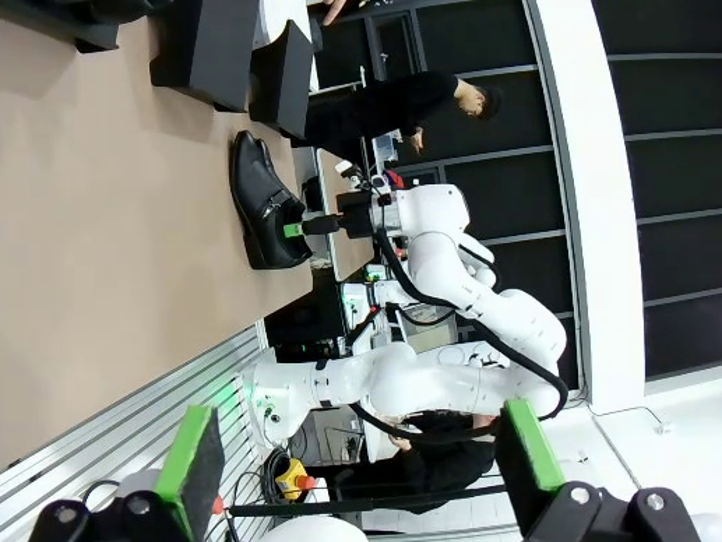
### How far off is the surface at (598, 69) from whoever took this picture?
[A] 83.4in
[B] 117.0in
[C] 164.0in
[C]

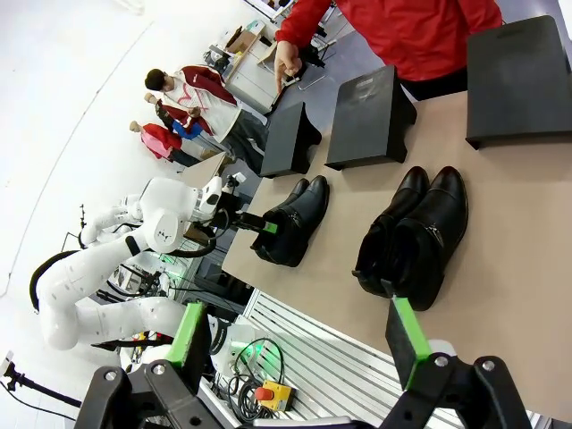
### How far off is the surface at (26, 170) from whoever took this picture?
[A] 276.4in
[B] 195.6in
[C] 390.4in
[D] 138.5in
[D]

